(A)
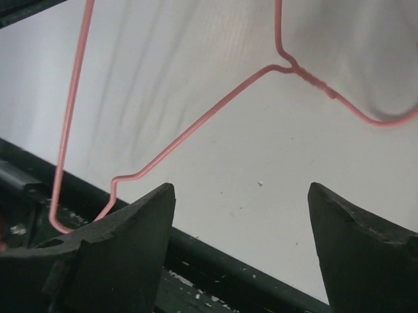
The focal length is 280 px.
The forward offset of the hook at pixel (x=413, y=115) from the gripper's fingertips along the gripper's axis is 6.2 cm.
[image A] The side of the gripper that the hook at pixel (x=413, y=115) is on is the right.
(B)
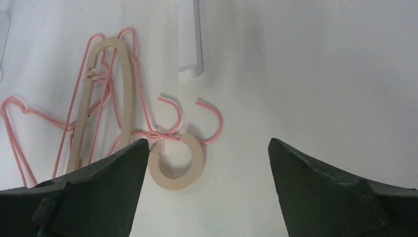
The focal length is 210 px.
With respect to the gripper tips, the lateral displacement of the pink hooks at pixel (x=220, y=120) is 1.5 cm to the right.
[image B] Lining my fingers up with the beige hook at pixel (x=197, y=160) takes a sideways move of 1.5 cm to the left.
